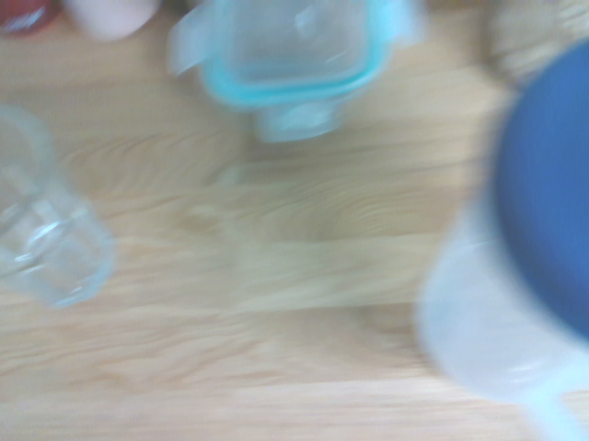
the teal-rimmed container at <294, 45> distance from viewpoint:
15.3 inches
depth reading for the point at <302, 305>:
15.1 inches
